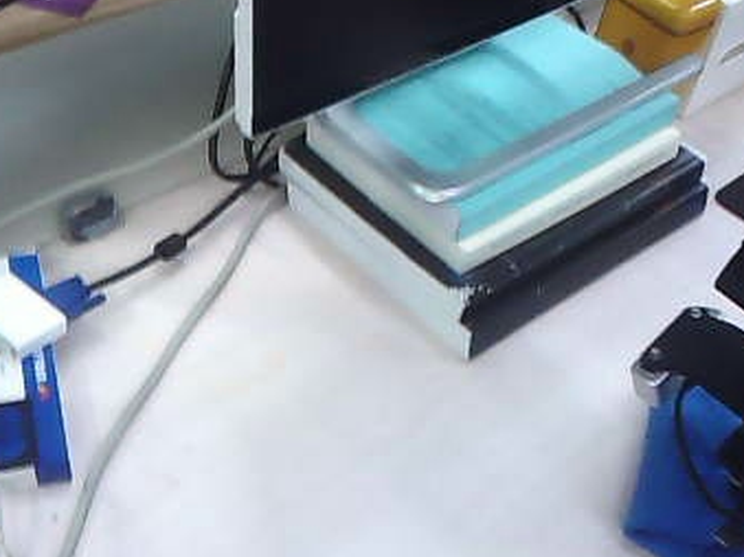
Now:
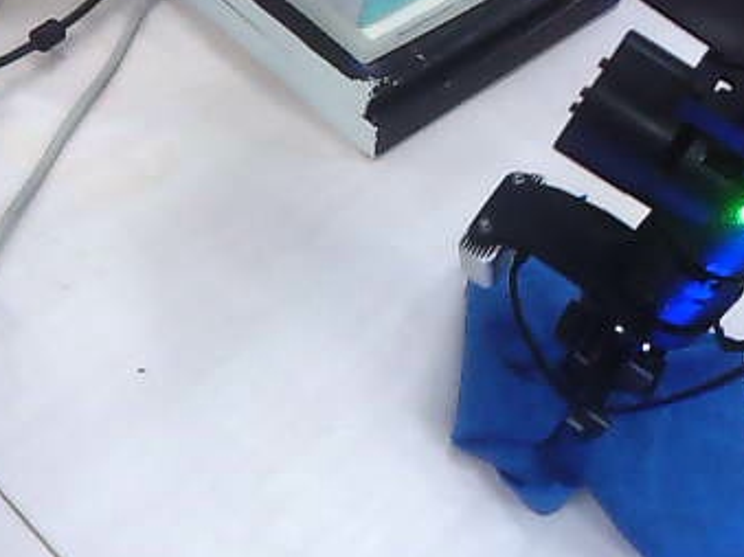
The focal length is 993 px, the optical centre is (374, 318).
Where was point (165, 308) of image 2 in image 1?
[267, 505]
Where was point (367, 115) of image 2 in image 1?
[462, 320]
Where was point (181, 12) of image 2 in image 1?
[291, 223]
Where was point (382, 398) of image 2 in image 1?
out of view
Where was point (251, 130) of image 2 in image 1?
[352, 333]
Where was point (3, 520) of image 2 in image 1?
out of view
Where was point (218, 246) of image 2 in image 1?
[318, 445]
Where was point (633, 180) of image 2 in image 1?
moved
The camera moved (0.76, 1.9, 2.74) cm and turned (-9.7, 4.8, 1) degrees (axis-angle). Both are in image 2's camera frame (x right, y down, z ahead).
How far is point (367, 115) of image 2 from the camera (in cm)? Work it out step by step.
Same point in image 1: (462, 320)
Lens distortion: small
Without the rotation = (462, 320) rotated by (9.7, -4.8, -1) degrees = (378, 150)
Disparity in y = 150 - 115 = 35 px
Pixels from centre = 150 - 318 = -168 px
Depth = (focal length * move down - pixels from centre * move ahead) / disparity = (993 * 1.9 - (-168) * 2.74) / 35 = (1886.7 - (-460.32)) / 35 = 2347.02 / 35 = 67.1 cm
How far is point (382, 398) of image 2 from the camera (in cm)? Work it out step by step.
Same point in image 1: out of view, so can't triangulate
Depth by eye ≈ 58.3 cm
